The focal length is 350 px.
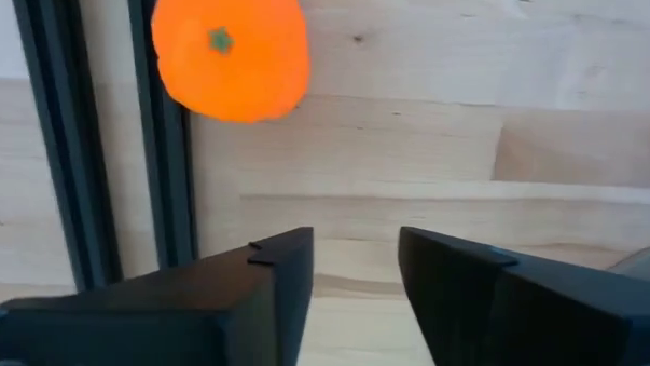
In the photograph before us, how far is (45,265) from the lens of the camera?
0.768ft

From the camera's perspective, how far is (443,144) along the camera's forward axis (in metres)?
0.22

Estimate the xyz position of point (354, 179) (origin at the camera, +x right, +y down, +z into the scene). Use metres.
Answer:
(0.018, -0.002, 0.222)

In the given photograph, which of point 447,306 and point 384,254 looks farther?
point 384,254

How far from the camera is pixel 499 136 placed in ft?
0.70

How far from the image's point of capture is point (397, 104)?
20.8 centimetres

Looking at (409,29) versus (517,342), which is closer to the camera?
(517,342)

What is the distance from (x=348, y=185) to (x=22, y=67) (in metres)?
0.20

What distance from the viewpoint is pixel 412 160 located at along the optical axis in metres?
0.22

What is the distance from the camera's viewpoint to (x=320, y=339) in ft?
0.86

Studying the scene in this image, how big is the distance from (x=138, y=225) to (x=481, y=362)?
22.2 cm

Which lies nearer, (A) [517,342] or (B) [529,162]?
(A) [517,342]

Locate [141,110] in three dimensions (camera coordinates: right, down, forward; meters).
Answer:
(-0.102, -0.040, 0.194)

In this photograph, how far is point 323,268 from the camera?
242 millimetres

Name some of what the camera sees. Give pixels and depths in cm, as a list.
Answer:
- orange [231,49]: 14.3 cm

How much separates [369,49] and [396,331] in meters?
0.20

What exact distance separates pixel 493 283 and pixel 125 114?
215mm

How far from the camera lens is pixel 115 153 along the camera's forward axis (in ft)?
0.70
